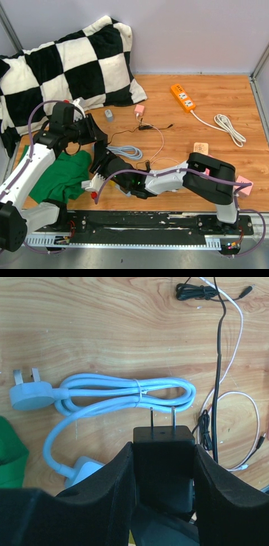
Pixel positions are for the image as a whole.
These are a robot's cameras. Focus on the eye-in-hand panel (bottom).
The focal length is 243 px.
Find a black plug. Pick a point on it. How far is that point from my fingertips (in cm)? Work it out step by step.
Where the fingertips would meet: at (165, 444), depth ≈ 14.9 cm
Black plug: at (163, 440), depth ≈ 12.7 cm
Forward = object depth - fingertip depth = 12.7 - 14.9 = -2.2 cm
Right of the fingertips ≈ -0.1 cm
Down from the fingertips ≈ -0.4 cm
Total distance = sqrt(forward^2 + right^2 + down^2) = sqrt((-2.2)^2 + (-0.1)^2 + (-0.4)^2) = 2.2 cm
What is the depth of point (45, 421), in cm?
25.1
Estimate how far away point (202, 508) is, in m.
0.101
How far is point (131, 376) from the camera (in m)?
0.300
